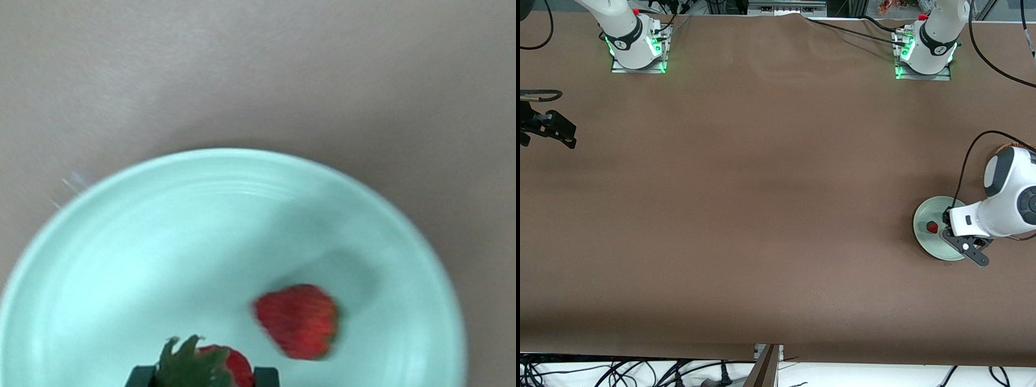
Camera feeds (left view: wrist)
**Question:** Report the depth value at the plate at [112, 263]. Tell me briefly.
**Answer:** Maybe 21.7cm.

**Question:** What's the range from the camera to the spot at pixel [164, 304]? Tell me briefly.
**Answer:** 22.5cm, roughly.

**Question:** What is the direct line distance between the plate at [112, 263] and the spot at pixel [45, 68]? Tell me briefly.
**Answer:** Roughly 8.6cm.

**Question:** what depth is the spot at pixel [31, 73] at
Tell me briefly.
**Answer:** 21.0cm, roughly.

